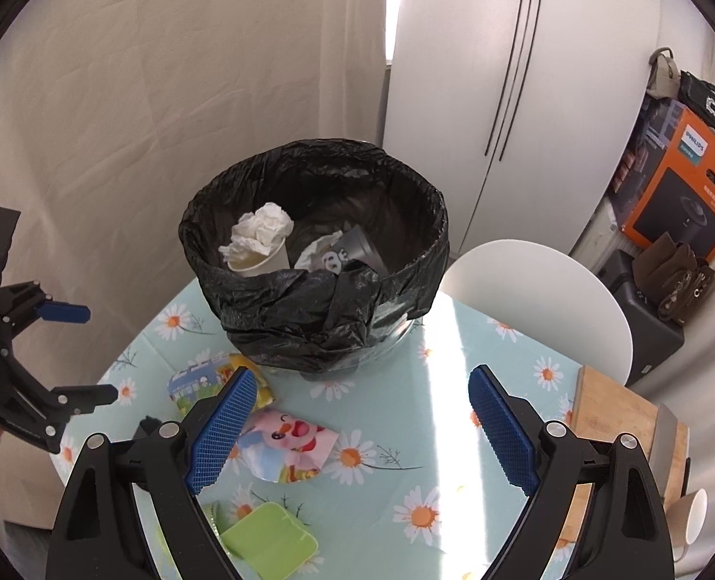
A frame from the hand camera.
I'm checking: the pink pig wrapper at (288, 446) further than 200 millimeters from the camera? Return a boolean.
true
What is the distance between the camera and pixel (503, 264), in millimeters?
428 millimeters
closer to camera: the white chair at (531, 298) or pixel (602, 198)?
the white chair at (531, 298)
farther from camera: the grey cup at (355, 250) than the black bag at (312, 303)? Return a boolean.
true
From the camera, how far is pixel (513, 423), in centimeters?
7.4 centimeters
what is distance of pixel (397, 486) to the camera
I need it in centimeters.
25.6 centimeters
